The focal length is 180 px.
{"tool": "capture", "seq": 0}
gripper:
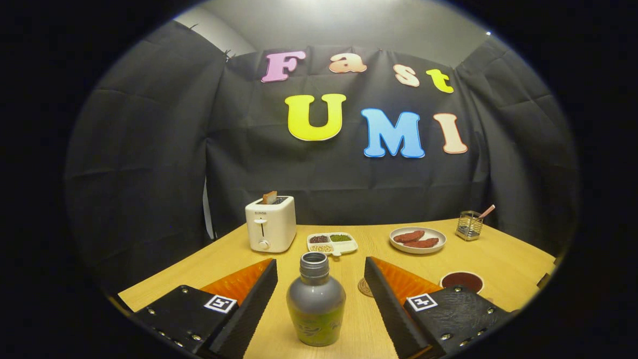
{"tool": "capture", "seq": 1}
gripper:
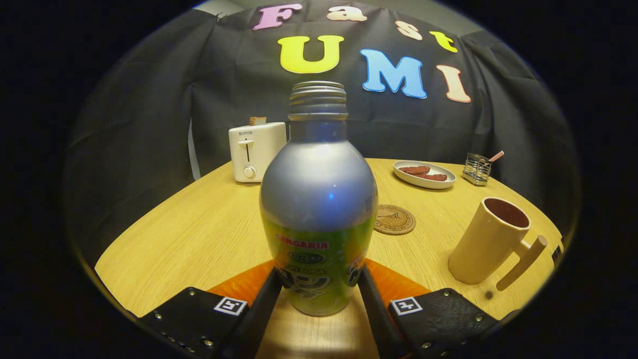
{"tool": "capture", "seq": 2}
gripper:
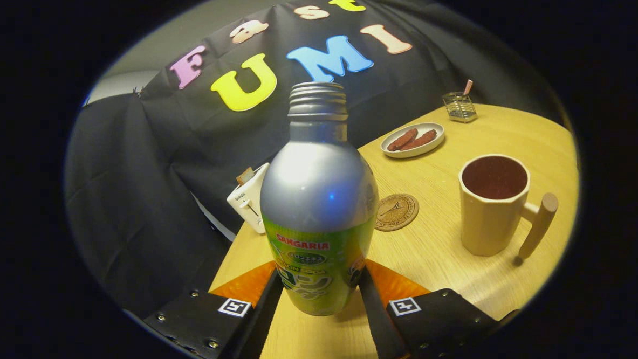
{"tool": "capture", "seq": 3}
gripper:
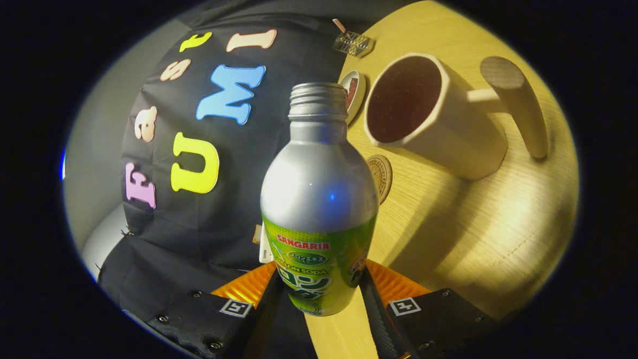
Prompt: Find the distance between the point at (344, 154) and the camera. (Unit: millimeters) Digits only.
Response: 82

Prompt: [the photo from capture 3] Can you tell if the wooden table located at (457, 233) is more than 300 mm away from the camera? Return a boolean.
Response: False

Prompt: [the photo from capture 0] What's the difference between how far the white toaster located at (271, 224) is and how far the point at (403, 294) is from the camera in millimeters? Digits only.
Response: 352

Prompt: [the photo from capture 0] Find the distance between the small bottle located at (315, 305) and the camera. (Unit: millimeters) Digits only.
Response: 113

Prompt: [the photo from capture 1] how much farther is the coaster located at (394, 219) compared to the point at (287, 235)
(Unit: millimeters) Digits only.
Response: 188

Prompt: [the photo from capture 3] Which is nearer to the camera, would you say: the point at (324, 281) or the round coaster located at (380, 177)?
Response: point at (324, 281)

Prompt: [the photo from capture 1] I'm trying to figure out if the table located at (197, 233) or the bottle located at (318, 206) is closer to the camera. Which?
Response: bottle

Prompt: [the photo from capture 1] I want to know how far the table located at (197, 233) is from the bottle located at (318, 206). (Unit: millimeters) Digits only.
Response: 270

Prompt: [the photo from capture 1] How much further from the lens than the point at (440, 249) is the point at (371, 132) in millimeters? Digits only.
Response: 516

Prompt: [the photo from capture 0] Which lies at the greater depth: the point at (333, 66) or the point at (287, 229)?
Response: point at (333, 66)

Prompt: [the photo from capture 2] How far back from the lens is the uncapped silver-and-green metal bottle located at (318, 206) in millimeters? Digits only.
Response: 72

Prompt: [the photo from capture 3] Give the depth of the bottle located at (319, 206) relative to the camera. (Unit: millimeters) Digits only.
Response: 73

